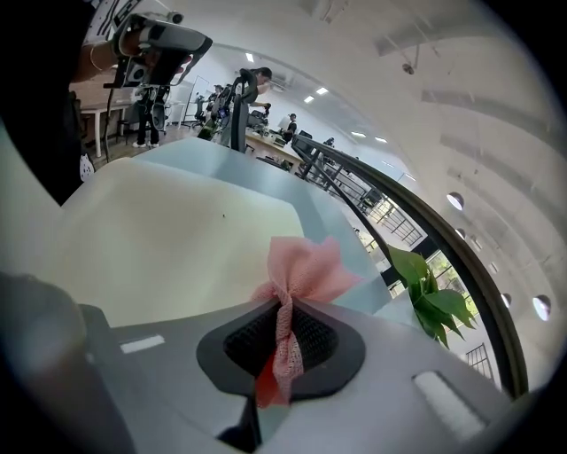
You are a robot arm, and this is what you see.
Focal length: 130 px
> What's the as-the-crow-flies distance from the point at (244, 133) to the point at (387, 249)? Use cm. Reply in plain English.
About 97.0 cm, straight-line.
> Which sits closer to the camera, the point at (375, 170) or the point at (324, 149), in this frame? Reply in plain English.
That would be the point at (375, 170).
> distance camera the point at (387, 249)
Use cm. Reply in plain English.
The point at (387, 249) sits about 47.9 cm away.
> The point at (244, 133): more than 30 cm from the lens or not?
yes
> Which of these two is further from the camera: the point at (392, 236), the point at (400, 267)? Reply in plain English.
The more distant is the point at (392, 236).
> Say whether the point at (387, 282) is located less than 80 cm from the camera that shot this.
yes
